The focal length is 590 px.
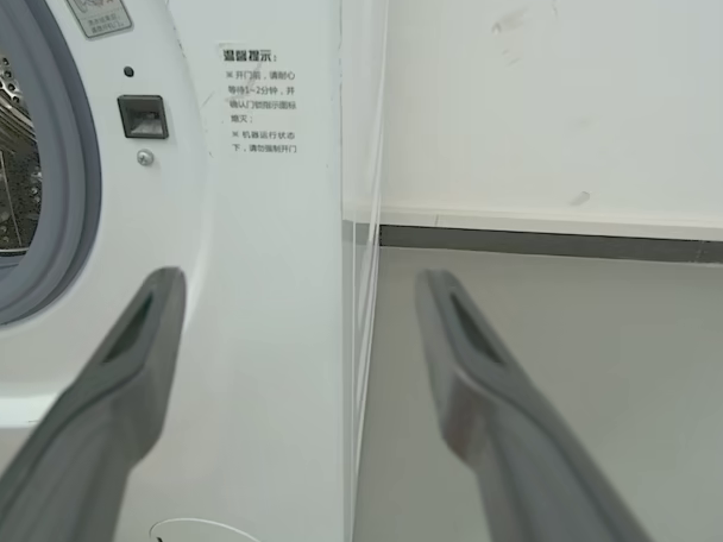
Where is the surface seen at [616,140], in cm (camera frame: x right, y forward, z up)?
(35.7, 86.9, 18.6)

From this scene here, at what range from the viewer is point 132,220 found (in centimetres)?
31.9

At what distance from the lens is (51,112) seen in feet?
0.910

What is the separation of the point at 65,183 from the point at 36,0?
0.095 meters

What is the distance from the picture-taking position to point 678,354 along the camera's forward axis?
2.699 feet

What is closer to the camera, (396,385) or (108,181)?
(108,181)

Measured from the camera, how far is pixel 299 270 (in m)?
0.305

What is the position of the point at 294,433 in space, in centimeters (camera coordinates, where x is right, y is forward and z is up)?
(-4.6, 39.1, -10.8)

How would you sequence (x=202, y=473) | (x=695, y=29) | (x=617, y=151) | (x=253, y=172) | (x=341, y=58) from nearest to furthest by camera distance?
1. (x=341, y=58)
2. (x=253, y=172)
3. (x=202, y=473)
4. (x=695, y=29)
5. (x=617, y=151)

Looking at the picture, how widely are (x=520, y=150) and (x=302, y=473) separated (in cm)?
63.6

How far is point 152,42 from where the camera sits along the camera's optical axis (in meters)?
0.255

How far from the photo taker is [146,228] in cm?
32.1

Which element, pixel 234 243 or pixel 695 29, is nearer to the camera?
pixel 234 243

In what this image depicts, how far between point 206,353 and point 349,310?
9.0 centimetres

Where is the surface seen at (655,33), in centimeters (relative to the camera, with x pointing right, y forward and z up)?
(37.2, 77.8, 30.3)

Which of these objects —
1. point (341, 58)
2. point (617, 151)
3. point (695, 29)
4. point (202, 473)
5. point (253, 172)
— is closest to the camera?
point (341, 58)

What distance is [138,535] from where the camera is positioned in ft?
1.661

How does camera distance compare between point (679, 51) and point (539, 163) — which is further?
point (539, 163)

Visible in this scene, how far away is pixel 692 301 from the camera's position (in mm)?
909

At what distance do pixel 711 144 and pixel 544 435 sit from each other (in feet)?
3.024

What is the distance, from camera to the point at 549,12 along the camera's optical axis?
2.542ft

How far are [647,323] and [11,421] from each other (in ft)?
2.633
